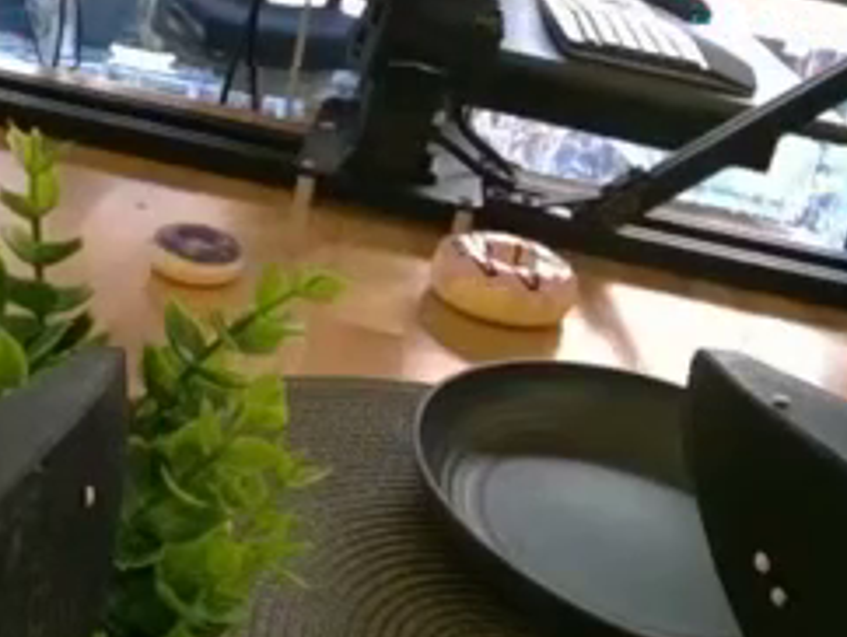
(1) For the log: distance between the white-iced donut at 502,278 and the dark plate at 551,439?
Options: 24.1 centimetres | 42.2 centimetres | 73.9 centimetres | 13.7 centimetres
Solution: 13.7 centimetres
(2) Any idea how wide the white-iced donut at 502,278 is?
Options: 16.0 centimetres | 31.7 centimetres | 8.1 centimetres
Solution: 8.1 centimetres
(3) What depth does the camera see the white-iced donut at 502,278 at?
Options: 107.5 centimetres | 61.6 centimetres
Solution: 61.6 centimetres
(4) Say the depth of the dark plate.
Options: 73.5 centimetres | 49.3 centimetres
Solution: 49.3 centimetres
